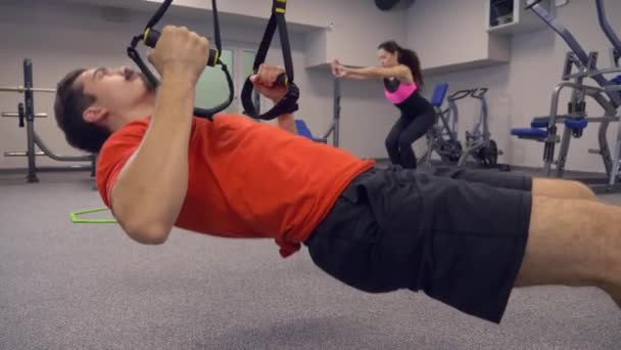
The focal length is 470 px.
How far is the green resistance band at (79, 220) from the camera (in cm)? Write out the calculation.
Edge pixels: (69, 219), (114, 219)
Real size ≈ 27.8 cm
Size in pixels = 114 − 69 = 45 px
Depth = focal length × real size / size in pixels = 470 × 27.8 / 45 = 290.4 cm
